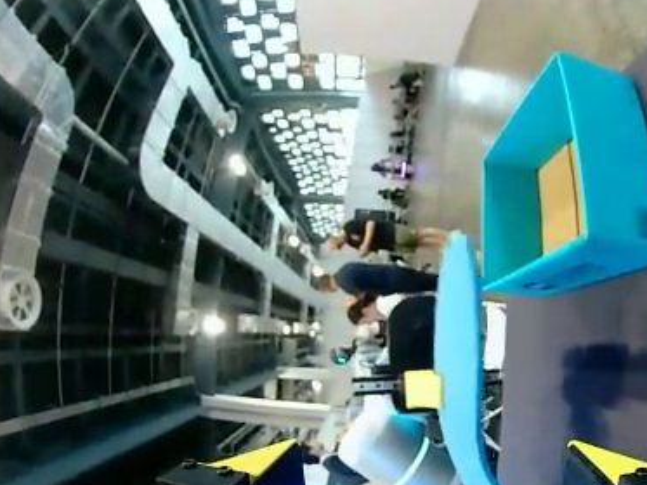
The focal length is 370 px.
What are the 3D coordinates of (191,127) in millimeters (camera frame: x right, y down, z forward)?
(-2508, -2141, 6202)

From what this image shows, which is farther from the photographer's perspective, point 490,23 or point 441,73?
point 441,73

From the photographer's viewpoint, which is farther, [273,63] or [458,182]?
[273,63]

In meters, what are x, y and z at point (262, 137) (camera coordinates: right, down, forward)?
(-1.453, -2.347, 7.950)

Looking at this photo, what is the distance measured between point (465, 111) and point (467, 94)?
26.1cm

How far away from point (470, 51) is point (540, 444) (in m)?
5.151

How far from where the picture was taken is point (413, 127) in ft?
23.648

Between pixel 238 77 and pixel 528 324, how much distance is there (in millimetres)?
7809

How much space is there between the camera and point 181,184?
5.991 metres

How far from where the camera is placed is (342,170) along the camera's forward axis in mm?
7851

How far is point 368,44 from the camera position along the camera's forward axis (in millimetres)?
5406

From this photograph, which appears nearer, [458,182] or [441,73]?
[458,182]

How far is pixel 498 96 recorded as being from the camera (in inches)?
124.88

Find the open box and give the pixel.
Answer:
(576, 184)

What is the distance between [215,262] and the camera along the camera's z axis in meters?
7.187

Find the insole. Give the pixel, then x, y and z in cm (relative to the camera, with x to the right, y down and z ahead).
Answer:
[484,480], at (7.9, 12.6, 14.9)

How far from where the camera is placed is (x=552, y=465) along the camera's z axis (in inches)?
19.25

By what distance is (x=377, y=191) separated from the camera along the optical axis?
7546 millimetres

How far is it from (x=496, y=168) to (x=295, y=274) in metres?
7.332
